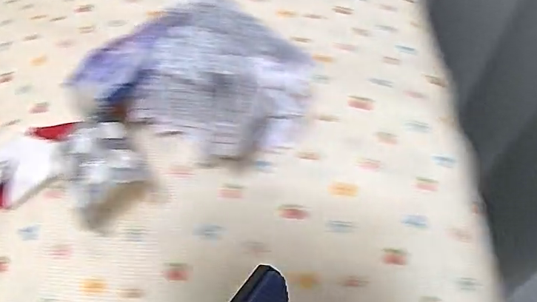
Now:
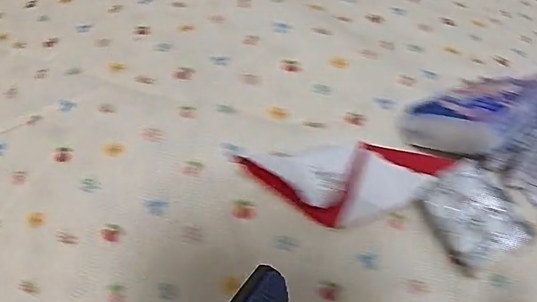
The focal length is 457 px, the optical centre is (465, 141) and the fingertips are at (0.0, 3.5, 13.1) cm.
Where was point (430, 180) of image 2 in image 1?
[58, 146]
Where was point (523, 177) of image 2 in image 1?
[169, 120]
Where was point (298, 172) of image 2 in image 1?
out of view
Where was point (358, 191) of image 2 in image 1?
[15, 172]
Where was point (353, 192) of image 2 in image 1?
[11, 173]
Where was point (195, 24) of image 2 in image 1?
out of view
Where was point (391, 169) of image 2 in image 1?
[37, 144]
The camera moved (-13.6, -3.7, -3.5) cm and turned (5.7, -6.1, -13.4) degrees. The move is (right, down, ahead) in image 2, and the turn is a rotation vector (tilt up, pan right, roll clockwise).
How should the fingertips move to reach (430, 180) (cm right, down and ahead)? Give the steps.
Same point in image 1: (58, 146)
Lens distortion: too large to triangulate
Depth ≈ 18.6 cm
Right of the camera = (x − centre x) × depth / focal length = (430 − 465) × 18.6 / 457 = -1.4 cm
Down from the camera = (y − centre y) × depth / focal length = (180 − 141) × 18.6 / 457 = 1.6 cm
From the fingertips = (right, down, depth) − fingertips = (-1.4, 1.6, 18.6) − (0.0, 3.5, 13.1) = (-1.4, -1.9, 5.5) cm
Between the fingers? no
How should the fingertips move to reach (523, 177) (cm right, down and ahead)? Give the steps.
Same point in image 1: (169, 120)
Lens distortion: too large to triangulate
Depth ≈ 21.7 cm
Right of the camera = (x − centre x) × depth / focal length = (523 − 465) × 21.7 / 457 = 2.8 cm
Down from the camera = (y − centre y) × depth / focal length = (177 − 141) × 21.7 / 457 = 1.7 cm
From the fingertips = (right, down, depth) − fingertips = (2.8, 1.7, 21.7) − (0.0, 3.5, 13.1) = (2.8, -1.8, 8.6) cm
Between the fingers? no
